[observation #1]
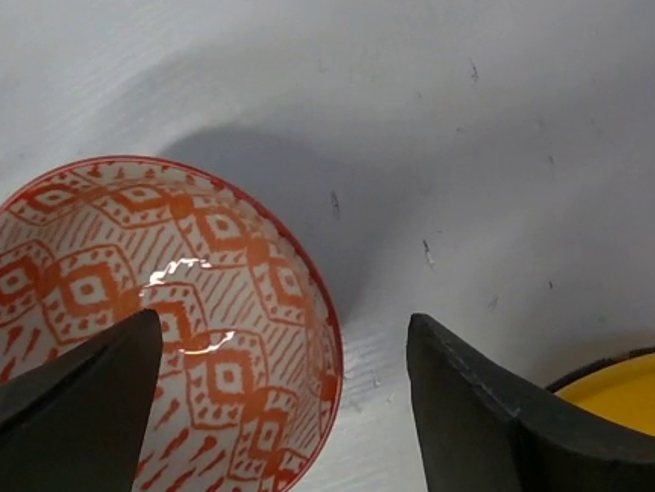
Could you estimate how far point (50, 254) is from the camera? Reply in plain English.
19.2 cm or so.
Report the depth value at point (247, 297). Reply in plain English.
Around 20.9 cm.
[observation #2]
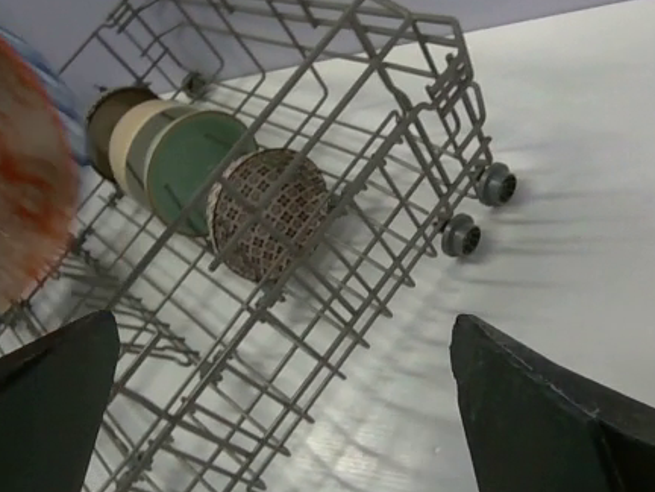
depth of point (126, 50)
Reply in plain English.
78.4 cm, roughly.
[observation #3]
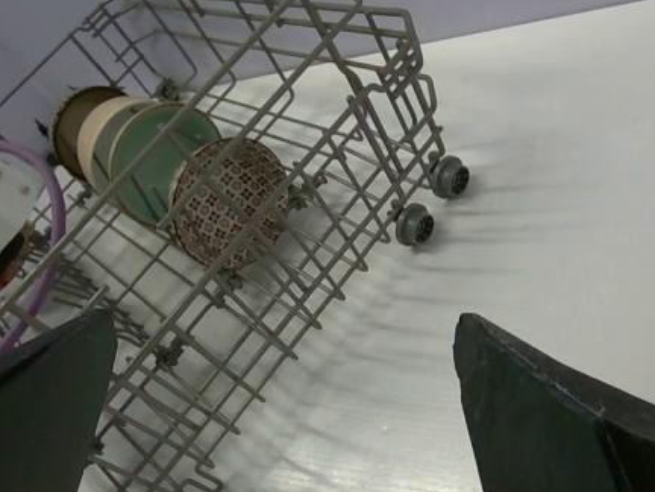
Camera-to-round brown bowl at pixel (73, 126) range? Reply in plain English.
Close to 63.3 cm.
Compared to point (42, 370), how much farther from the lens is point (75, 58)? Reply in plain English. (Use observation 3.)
Around 71.9 cm, I think.
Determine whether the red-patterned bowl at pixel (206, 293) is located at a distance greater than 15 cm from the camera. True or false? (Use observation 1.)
True.
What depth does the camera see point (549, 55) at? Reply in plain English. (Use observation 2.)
55.1 cm from the camera.
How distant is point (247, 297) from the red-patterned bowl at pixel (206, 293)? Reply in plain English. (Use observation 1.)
1.6 cm or so.
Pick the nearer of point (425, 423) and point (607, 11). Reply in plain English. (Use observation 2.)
Point (425, 423) is closer to the camera.
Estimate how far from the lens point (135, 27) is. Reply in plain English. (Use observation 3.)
Close to 73.9 cm.
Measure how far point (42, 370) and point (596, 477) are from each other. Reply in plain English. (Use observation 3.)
Approximately 9.3 cm.
